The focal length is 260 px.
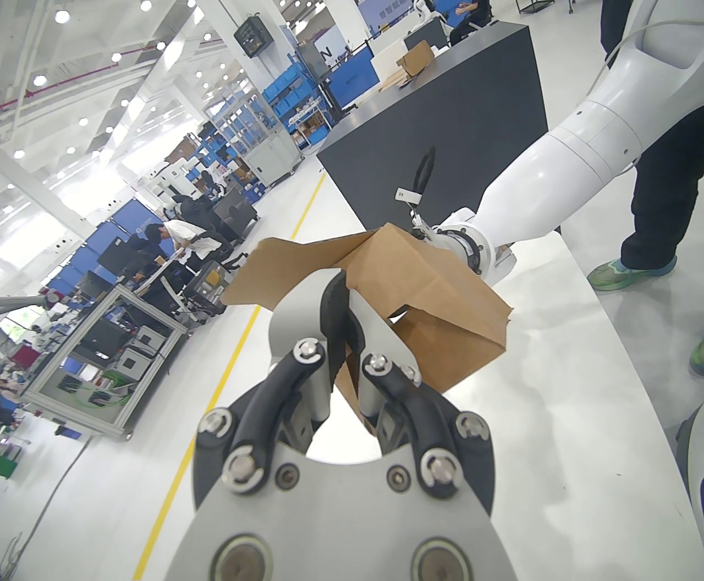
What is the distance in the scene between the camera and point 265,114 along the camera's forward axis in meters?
5.16

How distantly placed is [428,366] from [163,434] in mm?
2597

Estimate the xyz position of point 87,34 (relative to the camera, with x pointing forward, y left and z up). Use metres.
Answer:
(3.840, 4.428, 4.485)

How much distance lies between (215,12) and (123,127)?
9.989 feet

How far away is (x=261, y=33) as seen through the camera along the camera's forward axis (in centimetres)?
464.3

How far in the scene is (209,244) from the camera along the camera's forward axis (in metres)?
3.14

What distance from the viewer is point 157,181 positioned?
145.92 inches

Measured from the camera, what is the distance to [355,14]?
179.30 inches

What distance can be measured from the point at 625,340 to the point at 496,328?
3.804 feet

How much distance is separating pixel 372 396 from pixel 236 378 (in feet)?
6.84

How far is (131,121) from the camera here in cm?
536.1

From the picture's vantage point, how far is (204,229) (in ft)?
11.06

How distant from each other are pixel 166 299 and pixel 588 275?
3.52 m

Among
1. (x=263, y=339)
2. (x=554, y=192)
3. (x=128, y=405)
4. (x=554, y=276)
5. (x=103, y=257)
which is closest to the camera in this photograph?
(x=554, y=192)

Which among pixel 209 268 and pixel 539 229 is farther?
pixel 209 268

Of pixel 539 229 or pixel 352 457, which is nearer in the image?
pixel 539 229

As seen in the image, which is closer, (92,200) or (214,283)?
(214,283)

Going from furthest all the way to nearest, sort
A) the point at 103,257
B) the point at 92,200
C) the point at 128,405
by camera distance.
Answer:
the point at 92,200, the point at 103,257, the point at 128,405

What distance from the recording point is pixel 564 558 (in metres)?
0.23

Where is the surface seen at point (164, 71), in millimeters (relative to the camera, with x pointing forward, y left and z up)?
(5044, 3702, 4589)

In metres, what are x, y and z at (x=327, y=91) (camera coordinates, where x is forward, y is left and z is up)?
(5.342, 0.325, 4.234)

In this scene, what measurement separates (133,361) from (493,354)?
321.5 cm

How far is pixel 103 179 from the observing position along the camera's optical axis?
5309 mm
